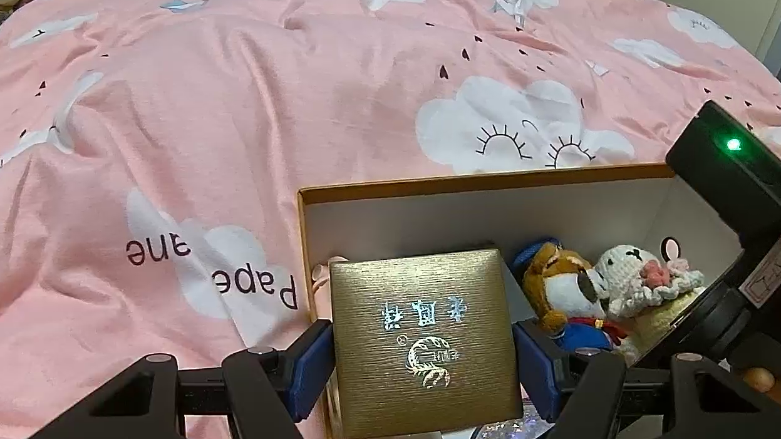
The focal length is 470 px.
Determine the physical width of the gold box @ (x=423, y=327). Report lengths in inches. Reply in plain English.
For the gold box @ (x=423, y=327), the width is 2.1 in.
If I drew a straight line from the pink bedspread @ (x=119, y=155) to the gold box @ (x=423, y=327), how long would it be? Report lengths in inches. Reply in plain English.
The distance from the pink bedspread @ (x=119, y=155) to the gold box @ (x=423, y=327) is 10.9 in.
